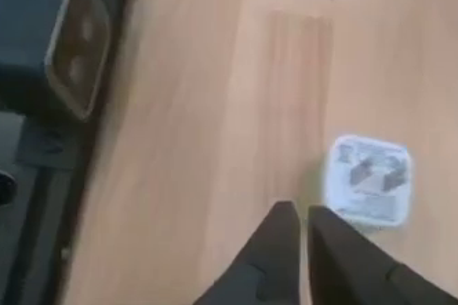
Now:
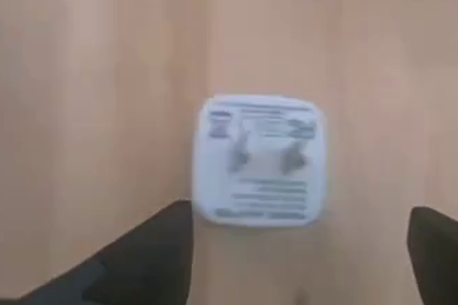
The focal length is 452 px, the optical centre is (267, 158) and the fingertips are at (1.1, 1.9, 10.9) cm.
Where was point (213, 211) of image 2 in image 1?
[337, 209]
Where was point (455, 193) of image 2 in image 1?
out of view
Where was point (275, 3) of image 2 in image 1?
[372, 79]
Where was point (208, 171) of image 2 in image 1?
[335, 183]
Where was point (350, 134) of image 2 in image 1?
[427, 173]
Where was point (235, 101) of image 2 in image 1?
[356, 140]
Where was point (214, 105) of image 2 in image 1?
[342, 140]
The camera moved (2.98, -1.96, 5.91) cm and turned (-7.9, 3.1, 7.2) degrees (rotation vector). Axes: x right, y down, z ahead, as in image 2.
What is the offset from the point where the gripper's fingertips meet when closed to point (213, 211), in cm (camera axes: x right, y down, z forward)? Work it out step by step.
In image 1: (337, 209)
Lens distortion: small
Without the rotation = (337, 209) rotated by (7.9, -3.1, -7.2) degrees = (314, 139)
Disparity in x = 314 - 213 = 101 px
Pixels from centre = 314 - 267 = 47 px
Depth = (focal length * move right - pixels from centre * move ahead) / disparity = (452 * 2.98 - 47 * 5.91) / 101 = (1346.96 - 277.77) / 101 = 1069.19 / 101 = 10.6 cm
Right of the camera = (x - centre x) * depth / focal length = (213 - 267) * 10.6 / 452 = -1.3 cm
Down from the camera = (y - centre y) * depth / focal length = (211 - 158) * 10.6 / 452 = 1.2 cm
Offset = (right, down, depth) - fingertips = (-1.3, 1.2, 10.6) - (1.1, 1.9, 10.9) = (-2.4, -0.7, -0.3) cm
Would closing now pinch that exact spot? maybe
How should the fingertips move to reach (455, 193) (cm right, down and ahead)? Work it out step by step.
In image 1: out of view, so can't triangulate
Depth: about 15.5 cm
Right of the camera = (x - centre x) * depth / focal length = (455 - 267) * 15.5 / 452 = 6.4 cm
Down from the camera = (y - centre y) * depth / focal length = (193 - 158) * 15.5 / 452 = 1.2 cm
Offset = (right, down, depth) - fingertips = (6.4, 1.2, 15.5) - (1.1, 1.9, 10.9) = (5.3, -0.7, 4.6) cm
Would closing now pinch that exact spot? no
